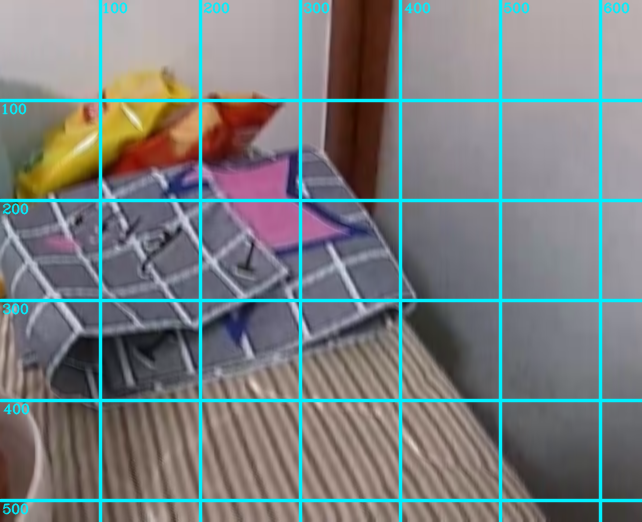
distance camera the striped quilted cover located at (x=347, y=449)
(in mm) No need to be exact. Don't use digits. Two hundred ninety-four millimetres.
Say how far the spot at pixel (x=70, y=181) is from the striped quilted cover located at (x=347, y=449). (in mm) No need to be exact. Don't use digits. Three hundred forty-four millimetres.
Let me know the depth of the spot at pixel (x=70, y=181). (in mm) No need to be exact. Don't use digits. Four hundred sixty-three millimetres.
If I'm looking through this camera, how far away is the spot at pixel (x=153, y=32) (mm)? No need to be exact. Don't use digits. Five hundred thirty-seven millimetres.
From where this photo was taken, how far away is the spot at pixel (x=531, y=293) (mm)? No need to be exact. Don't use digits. Four hundred thirty-one millimetres.
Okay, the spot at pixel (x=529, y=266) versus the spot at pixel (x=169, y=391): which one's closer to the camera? The spot at pixel (x=169, y=391).
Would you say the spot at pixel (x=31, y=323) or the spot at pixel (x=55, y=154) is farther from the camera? The spot at pixel (x=55, y=154).
